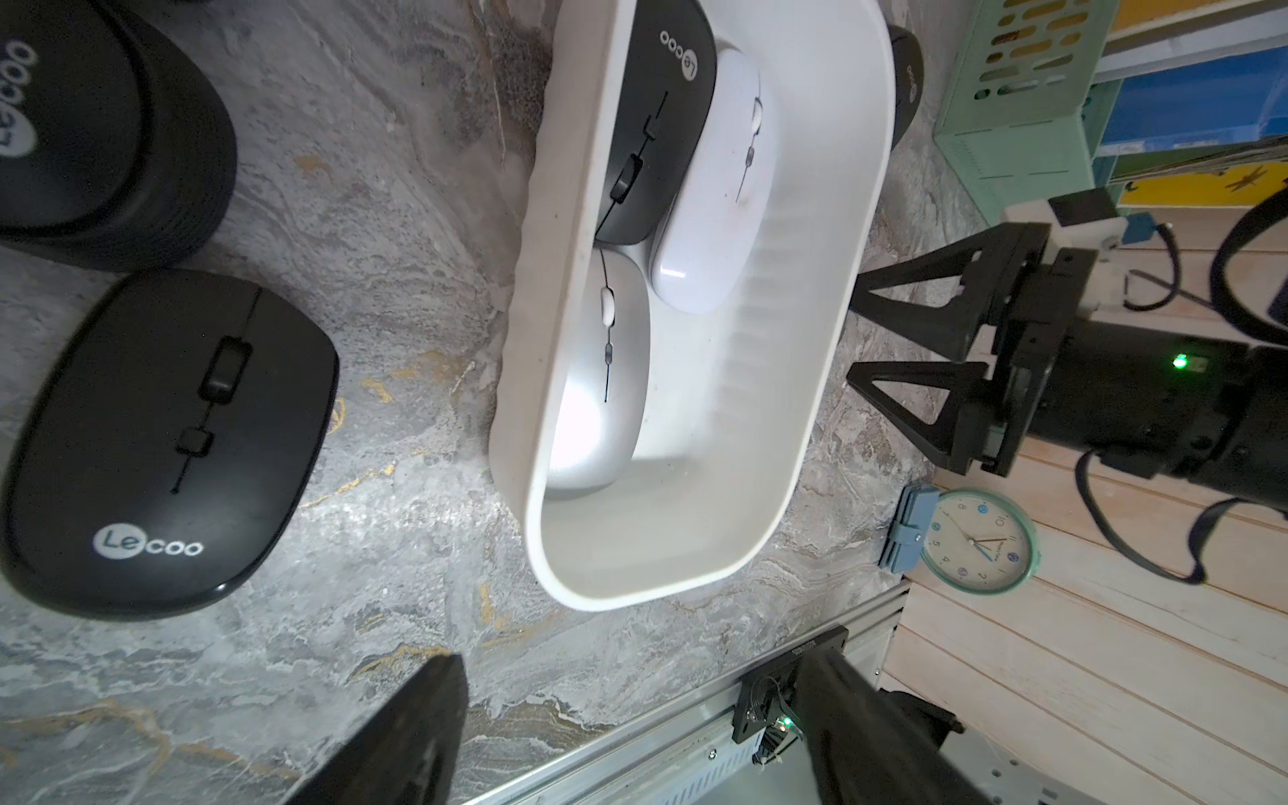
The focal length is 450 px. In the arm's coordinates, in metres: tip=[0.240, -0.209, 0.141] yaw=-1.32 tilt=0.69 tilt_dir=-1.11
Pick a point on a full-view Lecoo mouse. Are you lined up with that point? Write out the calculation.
Full-view Lecoo mouse: pixel (166, 447)
Going straight down, the gripper lands at: (442, 457)
Gap right in the picture ≈ -0.073 m
Gap up in the picture ≈ 0.033 m
Picture right, in the arm's axes = (cos(yaw), sin(yaw)) = (cos(-1.32), sin(-1.32)) = (0.248, -0.969)
Picture up, in the arm's axes = (-sin(yaw), cos(yaw)) = (0.969, 0.248)
Move = gap right × picture right + gap up × picture up = -0.073 × (0.248, -0.969) + 0.033 × (0.969, 0.248) = (0.014, 0.079) m
Goal = tip + move = (0.240, -0.209) + (0.014, 0.079) = (0.254, -0.130) m
Distance to move = √(0.014² + 0.079²) = 0.080 m
Lined up (within 0.02 m)? 0.080 ≥ 0.02, so no
